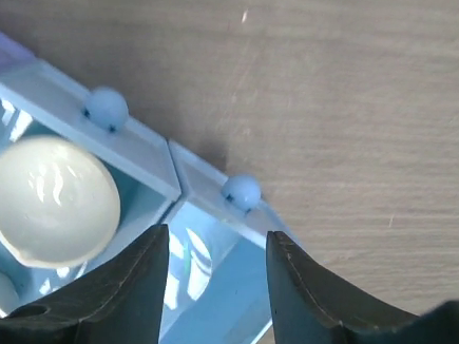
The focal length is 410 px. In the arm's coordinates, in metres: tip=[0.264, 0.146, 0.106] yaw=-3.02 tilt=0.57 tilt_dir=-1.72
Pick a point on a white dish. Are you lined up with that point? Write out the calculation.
White dish: pixel (51, 198)
Where the gripper would land: (207, 218)
Offset right in the image ~ -0.070 m
Offset up in the image ~ -0.002 m
Image right, in the arm's axes = (cos(yaw), sin(yaw)) = (cos(-3.02), sin(-3.02)) = (-0.993, -0.121)
Image up, in the arm's axes = (-sin(yaw), cos(yaw)) = (0.121, -0.993)
Move = offset right * image right + offset up * image up = -0.070 * (-0.993, -0.121) + (-0.002) * (0.121, -0.993) = (0.069, 0.010) m
Goal = tip + move = (0.264, 0.146) + (0.069, 0.010) = (0.333, 0.156) m
Length of the move = sqrt(0.069**2 + 0.010**2) = 0.070 m
Lined up (within 0.02 m)? 0.070 >= 0.02, so no
